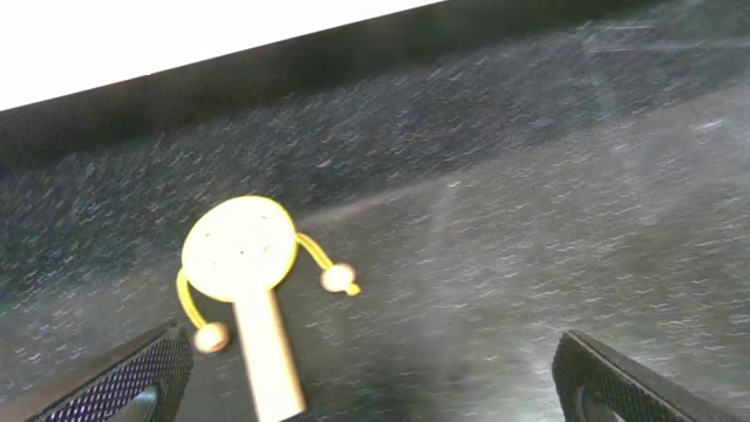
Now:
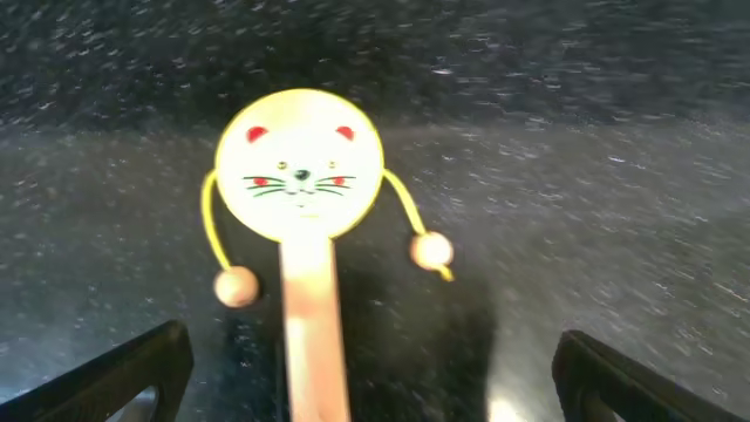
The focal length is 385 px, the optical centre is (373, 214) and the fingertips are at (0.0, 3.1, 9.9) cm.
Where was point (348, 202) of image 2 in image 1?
[276, 260]
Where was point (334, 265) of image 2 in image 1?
[275, 305]
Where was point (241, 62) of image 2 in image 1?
[191, 197]
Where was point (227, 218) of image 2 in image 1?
[197, 296]
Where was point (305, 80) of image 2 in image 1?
[234, 195]
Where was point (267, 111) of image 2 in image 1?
[212, 218]
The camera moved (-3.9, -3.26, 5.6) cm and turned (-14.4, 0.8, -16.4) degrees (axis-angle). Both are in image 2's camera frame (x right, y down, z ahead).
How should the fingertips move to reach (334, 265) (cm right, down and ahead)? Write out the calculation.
Match in image 1: (275, 305)
Lens distortion: small
Corrected for the turn = (275, 305) rotated by (14.4, -0.8, 16.4) degrees = (263, 177)
Parallax in y = 177 - 265 = -88 px
Pixels from centre = 177 - 214 = -37 px
Depth = (focal length * move down - pixels from centre * move ahead) / parallax = (385 * (-3.26) - (-37) * 5.6) / (-88) = (-1255.1 - (-207.2)) / (-88) = -1047.9 / (-88) = 11.9 cm
Right of the camera = (x - centre x) * depth / focal length = (334 - 373) * 11.9 / 385 = -1.2 cm
Down from the camera = (y - centre y) * depth / focal length = (265 - 214) * 11.9 / 385 = 1.6 cm
Offset = (right, down, depth) - fingertips = (-1.2, 1.6, 11.9) - (0.0, 3.1, 9.9) = (-1.2, -1.5, 2.0) cm
Between the fingers? no
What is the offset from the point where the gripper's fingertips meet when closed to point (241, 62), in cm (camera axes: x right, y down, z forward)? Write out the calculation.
Match in image 1: (191, 197)
Lens distortion: small
Corrected for the turn = (191, 197) rotated by (14.4, -0.8, 16.4) degrees = (200, 41)
Parallax in x = 200 - 241 = -41 px
Pixels from centre = 200 - 373 = -173 px
Depth = (focal length * move right - pixels from centre * move ahead) / parallax = (385 * (-3.9) - (-173) * 5.6) / (-41) = (-1501.5 - (-968.8)) / (-41) = -532.7 / (-41) = 13.0 cm
Right of the camera = (x - centre x) * depth / focal length = (241 - 373) * 13.0 / 385 = -4.5 cm
Down from the camera = (y - centre y) * depth / focal length = (62 - 214) * 13.0 / 385 = -5.1 cm
Offset = (right, down, depth) - fingertips = (-4.5, -5.1, 13.0) - (0.0, 3.1, 9.9) = (-4.5, -8.2, 3.1) cm
Between the fingers? no
